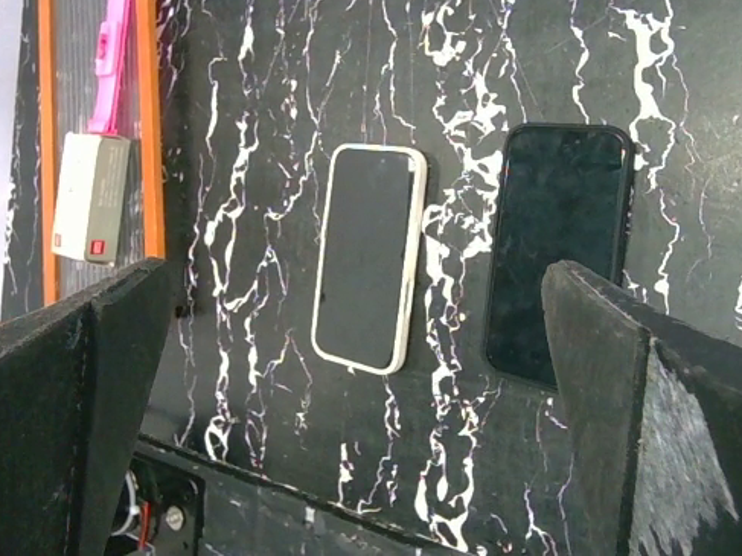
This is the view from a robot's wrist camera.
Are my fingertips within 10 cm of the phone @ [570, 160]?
no
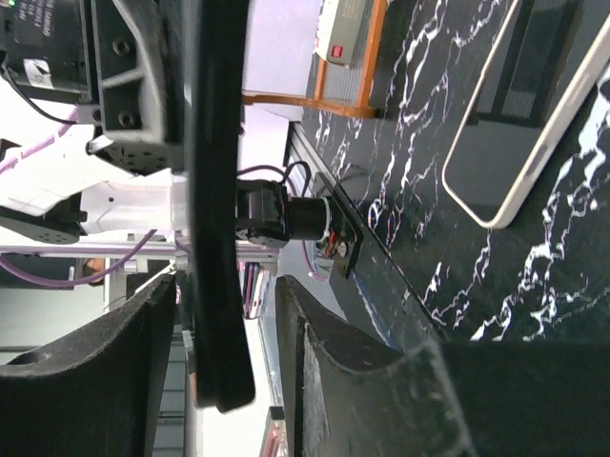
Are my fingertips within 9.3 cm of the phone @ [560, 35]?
no
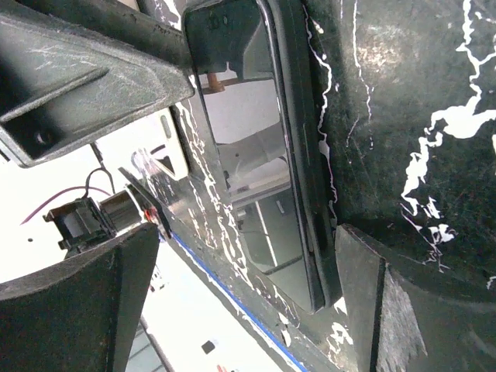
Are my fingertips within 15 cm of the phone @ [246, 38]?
yes
